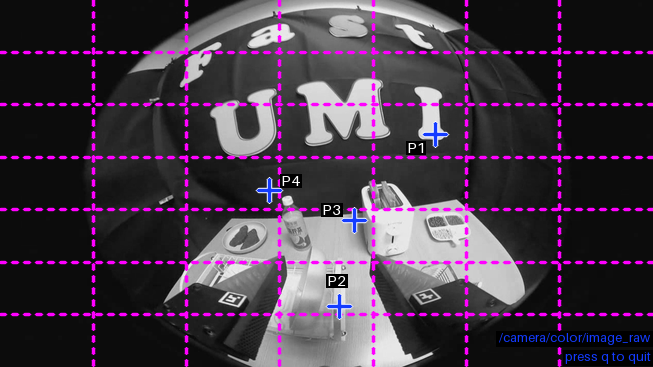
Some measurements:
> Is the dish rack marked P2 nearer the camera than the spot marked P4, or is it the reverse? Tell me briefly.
Looks like the dish rack marked P2.
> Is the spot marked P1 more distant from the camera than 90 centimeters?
No.
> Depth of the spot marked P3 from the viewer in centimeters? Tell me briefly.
About 64.8 centimeters.
